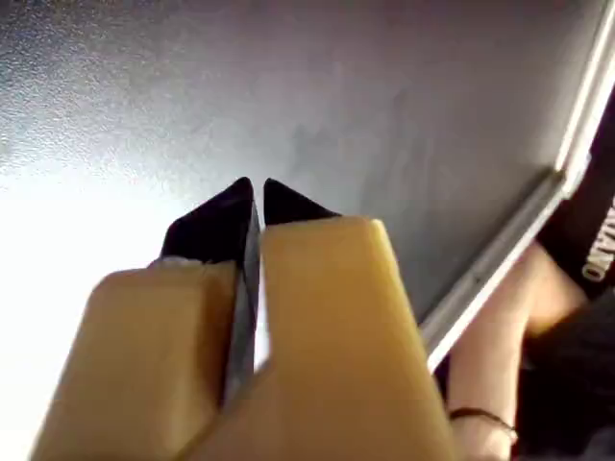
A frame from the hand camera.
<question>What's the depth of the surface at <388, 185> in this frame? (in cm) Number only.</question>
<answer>32.0</answer>
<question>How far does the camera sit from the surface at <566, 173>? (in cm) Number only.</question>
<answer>50.4</answer>
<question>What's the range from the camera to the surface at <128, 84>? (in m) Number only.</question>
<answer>0.188</answer>
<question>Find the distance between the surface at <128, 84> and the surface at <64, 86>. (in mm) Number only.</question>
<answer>23</answer>
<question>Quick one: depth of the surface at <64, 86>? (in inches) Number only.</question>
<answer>6.9</answer>
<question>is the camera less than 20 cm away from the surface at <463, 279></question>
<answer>no</answer>
